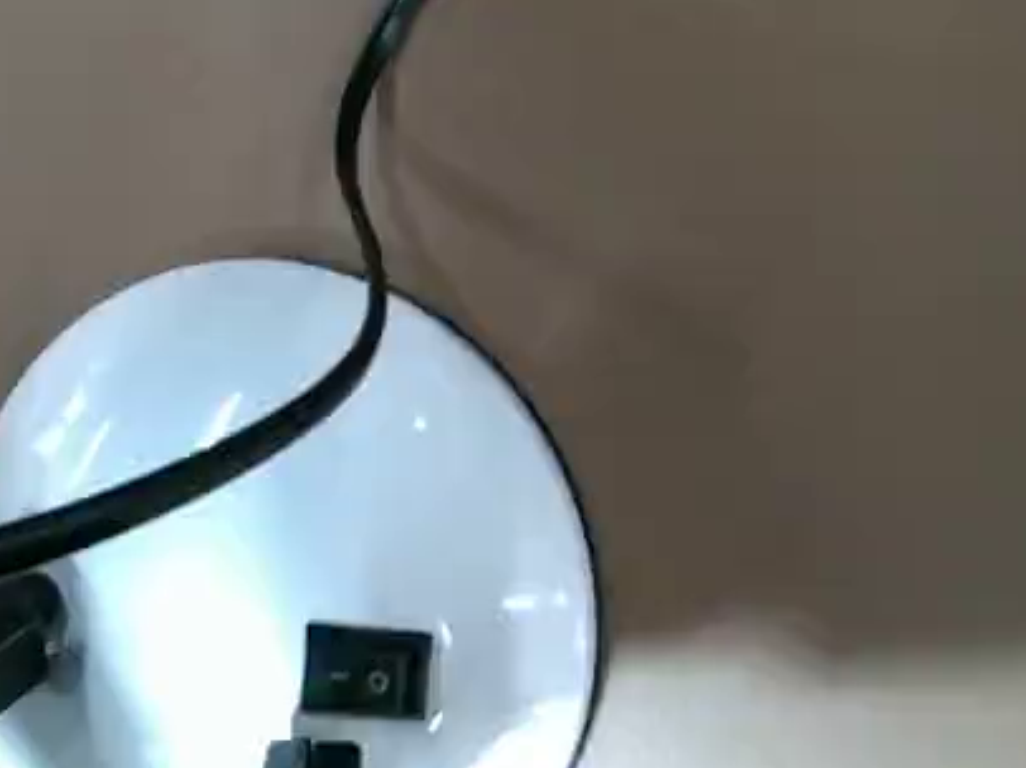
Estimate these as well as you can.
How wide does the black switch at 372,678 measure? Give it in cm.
1.6 centimeters.

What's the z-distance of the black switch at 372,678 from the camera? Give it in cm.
18.0 centimeters.

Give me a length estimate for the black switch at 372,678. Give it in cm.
2.4 centimeters.

